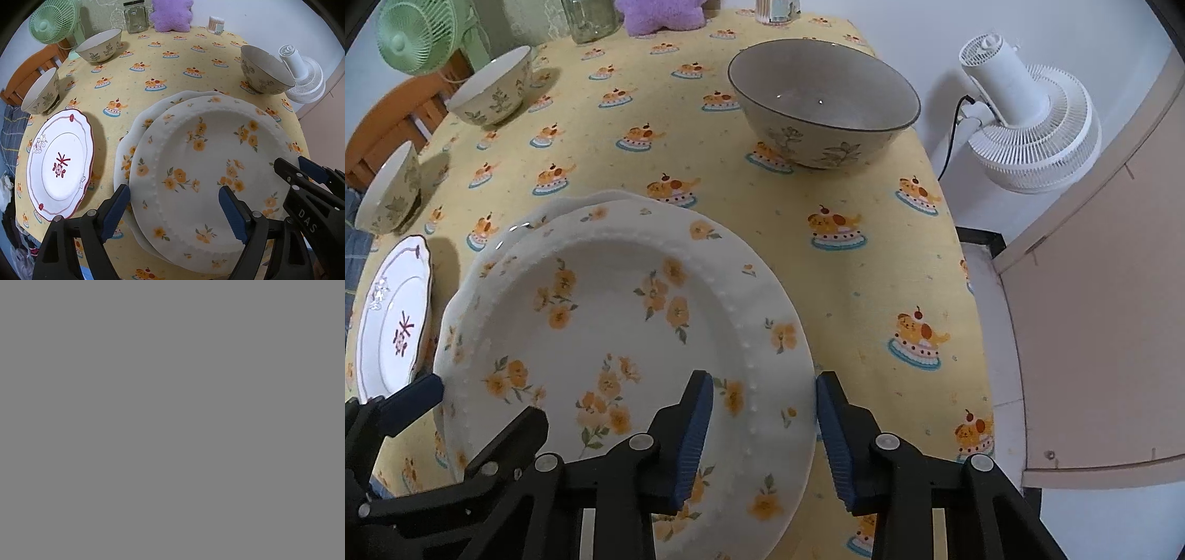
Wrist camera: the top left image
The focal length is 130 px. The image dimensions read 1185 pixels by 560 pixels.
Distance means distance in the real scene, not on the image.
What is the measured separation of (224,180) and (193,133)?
0.061 metres

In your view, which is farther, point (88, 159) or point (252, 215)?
point (88, 159)

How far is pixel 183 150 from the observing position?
0.433ft

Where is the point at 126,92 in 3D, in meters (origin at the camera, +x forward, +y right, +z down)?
(0.207, -0.084, -0.102)

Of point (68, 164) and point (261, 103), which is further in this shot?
point (261, 103)

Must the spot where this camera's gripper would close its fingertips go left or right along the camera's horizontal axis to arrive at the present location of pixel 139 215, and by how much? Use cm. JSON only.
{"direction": "left", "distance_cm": 2.8}

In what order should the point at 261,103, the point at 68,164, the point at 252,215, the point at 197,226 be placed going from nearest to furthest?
the point at 252,215, the point at 197,226, the point at 68,164, the point at 261,103

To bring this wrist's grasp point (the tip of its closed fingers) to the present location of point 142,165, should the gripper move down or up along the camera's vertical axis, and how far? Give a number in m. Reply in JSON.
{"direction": "up", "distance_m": 0.022}

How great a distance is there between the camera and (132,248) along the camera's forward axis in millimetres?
127

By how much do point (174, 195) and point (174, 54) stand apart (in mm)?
298

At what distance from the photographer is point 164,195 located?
0.112m

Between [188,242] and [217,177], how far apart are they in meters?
0.072

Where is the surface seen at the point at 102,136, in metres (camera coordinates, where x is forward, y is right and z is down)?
(0.179, -0.108, -0.021)

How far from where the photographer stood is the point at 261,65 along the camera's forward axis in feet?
0.648

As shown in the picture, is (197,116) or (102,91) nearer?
(197,116)

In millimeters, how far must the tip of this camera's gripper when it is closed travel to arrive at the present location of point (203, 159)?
41

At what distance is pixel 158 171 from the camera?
113mm

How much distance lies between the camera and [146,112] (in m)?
0.149

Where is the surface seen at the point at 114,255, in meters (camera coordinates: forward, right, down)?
(0.121, -0.078, 0.139)

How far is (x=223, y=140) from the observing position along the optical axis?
14.1 centimetres

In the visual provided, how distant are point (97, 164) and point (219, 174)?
0.161 metres

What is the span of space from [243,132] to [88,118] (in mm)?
237

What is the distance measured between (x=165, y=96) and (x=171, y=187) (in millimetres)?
149

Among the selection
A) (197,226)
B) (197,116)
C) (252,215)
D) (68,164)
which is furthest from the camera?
(68,164)

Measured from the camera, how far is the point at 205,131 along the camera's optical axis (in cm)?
13.7

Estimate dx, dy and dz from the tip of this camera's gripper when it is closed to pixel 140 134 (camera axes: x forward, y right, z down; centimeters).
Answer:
(0.7, -3.5, -5.2)

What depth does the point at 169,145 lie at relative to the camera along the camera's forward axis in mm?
123
